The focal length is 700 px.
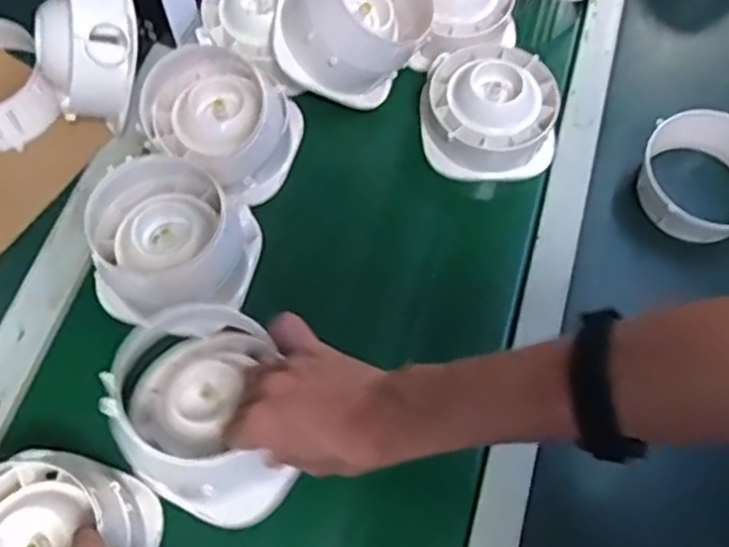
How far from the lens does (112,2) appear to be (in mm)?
609

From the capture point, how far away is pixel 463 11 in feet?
2.464

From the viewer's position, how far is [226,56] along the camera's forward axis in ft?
2.225

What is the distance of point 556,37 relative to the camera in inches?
32.05

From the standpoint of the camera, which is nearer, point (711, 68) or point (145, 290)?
point (145, 290)

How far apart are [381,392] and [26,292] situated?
392mm

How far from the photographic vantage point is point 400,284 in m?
0.733

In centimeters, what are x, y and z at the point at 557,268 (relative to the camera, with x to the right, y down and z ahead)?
(18.1, -0.5, 65.0)

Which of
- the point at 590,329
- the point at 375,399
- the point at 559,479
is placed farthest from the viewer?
the point at 559,479

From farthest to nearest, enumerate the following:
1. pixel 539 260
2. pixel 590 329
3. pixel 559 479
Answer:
pixel 539 260
pixel 559 479
pixel 590 329

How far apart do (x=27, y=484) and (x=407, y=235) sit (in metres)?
0.414

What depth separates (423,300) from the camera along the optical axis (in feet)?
2.378

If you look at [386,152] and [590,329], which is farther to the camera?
[386,152]

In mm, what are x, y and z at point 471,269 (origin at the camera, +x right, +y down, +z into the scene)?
(112, -5, 726)

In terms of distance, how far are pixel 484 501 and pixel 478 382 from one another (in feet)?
0.607

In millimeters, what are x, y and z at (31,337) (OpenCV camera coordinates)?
(-297, 57, 630)

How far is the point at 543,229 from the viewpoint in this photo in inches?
26.45

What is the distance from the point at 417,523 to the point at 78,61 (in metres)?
0.485

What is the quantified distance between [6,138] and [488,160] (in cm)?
47.5

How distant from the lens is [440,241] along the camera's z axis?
72.4cm

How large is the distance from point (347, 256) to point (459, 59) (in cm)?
23.9

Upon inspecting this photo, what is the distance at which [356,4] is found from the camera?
68.1 cm

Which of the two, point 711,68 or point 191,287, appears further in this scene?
point 711,68
